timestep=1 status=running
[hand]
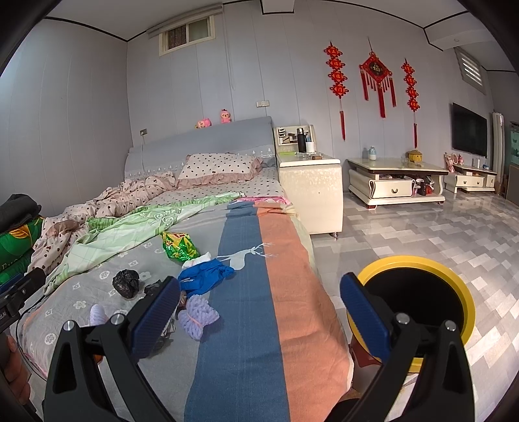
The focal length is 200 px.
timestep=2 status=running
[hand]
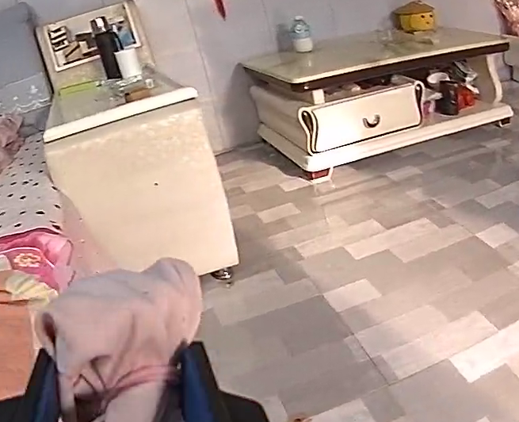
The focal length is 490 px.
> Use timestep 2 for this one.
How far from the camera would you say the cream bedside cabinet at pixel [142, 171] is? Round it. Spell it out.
One hundred thirty-three centimetres
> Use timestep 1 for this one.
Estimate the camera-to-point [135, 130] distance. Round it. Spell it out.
Two hundred thirty-four centimetres
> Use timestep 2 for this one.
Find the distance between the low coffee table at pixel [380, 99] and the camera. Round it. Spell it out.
Two hundred seven centimetres
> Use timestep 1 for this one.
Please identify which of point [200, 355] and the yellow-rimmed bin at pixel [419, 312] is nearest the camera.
Point [200, 355]
